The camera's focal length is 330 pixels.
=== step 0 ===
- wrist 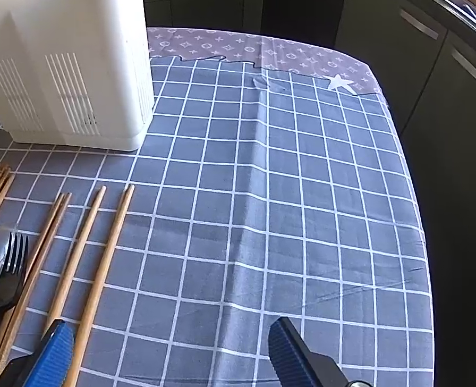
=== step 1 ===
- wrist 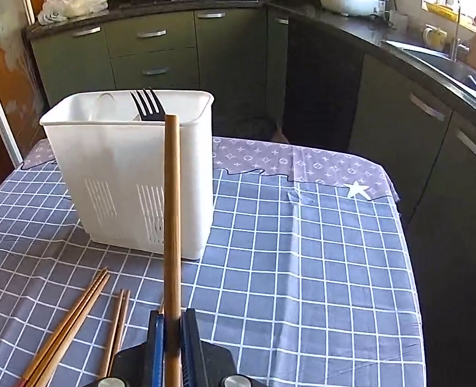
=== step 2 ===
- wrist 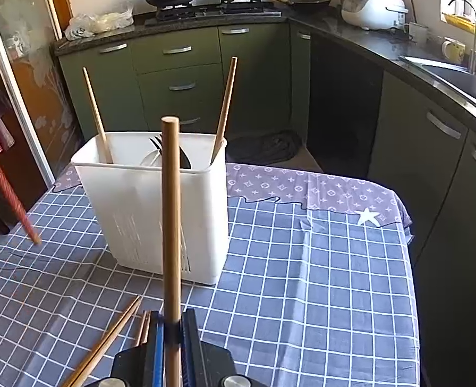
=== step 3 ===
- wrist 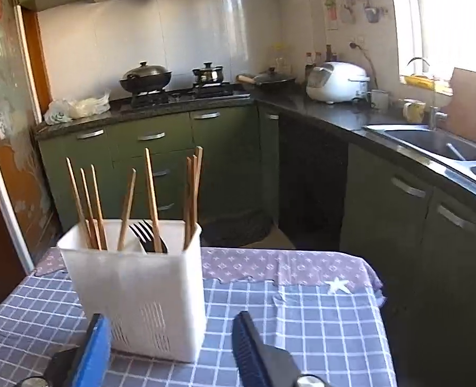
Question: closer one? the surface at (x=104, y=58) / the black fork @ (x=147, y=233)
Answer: The black fork @ (x=147, y=233), it seems.

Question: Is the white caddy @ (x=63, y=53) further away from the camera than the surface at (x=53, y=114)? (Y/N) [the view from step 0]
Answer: N

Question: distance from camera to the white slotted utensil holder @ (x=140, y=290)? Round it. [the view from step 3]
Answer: The depth is 30cm.

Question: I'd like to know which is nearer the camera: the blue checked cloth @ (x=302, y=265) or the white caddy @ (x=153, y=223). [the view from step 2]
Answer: Closer: the white caddy

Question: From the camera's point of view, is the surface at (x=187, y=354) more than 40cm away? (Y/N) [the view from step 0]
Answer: N

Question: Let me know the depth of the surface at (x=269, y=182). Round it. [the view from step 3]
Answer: It's 194cm away.

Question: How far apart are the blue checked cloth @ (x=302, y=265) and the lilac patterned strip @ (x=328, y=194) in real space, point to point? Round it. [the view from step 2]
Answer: The distance is about 15cm.

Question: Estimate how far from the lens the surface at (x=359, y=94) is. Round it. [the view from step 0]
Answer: It's roughly 35cm from the lens.

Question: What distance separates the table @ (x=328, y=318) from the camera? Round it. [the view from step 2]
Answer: Looks like 32cm.

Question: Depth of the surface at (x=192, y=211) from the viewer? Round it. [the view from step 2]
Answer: Depth: 29cm.

